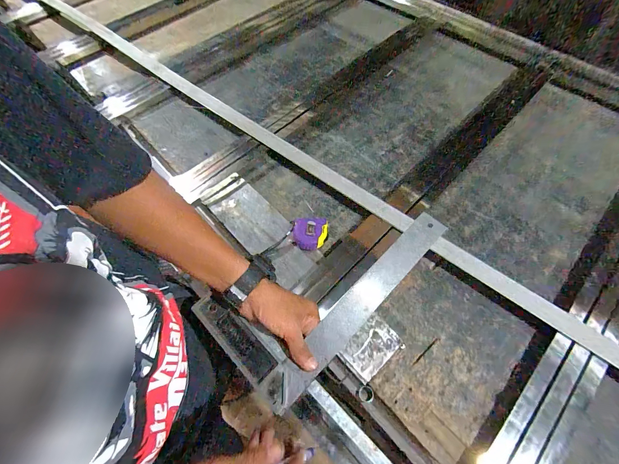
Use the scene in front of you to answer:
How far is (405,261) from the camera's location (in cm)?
43.2

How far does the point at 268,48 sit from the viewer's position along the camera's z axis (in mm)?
1002

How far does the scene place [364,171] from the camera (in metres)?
0.754

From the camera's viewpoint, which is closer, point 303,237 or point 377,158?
point 303,237

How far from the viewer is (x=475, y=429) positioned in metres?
0.473

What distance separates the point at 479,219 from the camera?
0.668 m

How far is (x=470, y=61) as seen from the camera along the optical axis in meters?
0.952

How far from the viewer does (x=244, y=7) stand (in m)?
1.063

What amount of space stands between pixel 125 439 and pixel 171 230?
21.3 centimetres

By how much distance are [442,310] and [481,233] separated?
0.682 feet

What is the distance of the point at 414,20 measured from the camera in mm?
1032

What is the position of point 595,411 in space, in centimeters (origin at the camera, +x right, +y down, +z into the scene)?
(46.4, 29.0, 47.7)

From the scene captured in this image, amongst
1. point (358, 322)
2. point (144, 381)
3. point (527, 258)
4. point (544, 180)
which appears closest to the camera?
point (144, 381)

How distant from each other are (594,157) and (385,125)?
546 mm

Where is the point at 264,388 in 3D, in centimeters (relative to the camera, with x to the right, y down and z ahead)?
(-5.7, 19.6, 36.8)

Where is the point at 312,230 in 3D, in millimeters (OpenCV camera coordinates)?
(5, -2, 608)

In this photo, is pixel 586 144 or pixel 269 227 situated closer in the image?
pixel 269 227

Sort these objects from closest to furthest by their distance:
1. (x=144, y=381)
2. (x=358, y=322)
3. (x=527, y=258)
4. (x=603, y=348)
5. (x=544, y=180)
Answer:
1. (x=144, y=381)
2. (x=358, y=322)
3. (x=603, y=348)
4. (x=527, y=258)
5. (x=544, y=180)

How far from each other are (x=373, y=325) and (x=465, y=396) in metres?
0.185

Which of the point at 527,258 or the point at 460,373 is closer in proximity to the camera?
the point at 460,373

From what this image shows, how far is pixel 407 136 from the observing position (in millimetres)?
799

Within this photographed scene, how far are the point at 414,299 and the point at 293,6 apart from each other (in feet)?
3.712

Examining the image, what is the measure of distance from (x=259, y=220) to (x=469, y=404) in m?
0.523
